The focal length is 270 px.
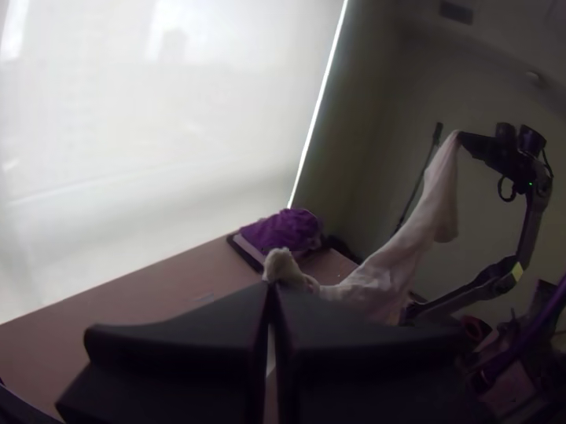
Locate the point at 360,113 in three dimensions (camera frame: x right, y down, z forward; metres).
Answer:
(0.506, -0.639, 1.632)

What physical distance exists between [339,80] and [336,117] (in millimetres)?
216

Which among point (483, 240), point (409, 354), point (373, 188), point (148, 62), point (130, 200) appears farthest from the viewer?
point (373, 188)

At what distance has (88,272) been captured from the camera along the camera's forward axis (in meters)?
0.67

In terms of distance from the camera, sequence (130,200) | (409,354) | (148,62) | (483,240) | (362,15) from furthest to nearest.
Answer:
(483,240) → (362,15) → (130,200) → (148,62) → (409,354)

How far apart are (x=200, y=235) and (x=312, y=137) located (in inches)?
28.59

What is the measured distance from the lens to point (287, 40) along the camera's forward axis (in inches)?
35.13

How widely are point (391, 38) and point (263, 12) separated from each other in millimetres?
1243

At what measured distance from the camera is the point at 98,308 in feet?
1.72

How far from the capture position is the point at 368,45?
1330 millimetres

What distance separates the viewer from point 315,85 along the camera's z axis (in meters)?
1.16

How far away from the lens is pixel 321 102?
1239mm

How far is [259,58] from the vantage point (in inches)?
33.30

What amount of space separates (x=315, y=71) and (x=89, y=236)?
1.11 m

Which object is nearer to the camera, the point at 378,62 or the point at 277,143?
the point at 277,143

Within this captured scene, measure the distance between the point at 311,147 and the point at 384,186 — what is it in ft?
2.88

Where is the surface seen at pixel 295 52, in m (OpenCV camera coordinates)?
(0.059, -0.644, 0.957)

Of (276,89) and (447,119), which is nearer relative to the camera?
(276,89)

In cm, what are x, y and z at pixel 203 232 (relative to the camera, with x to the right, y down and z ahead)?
(-31.2, 8.1, 103.1)

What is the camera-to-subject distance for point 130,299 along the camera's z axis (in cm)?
58.8

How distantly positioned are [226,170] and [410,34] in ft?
5.67

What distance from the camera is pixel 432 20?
4.135 ft

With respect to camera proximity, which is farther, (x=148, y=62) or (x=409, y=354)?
(x=148, y=62)
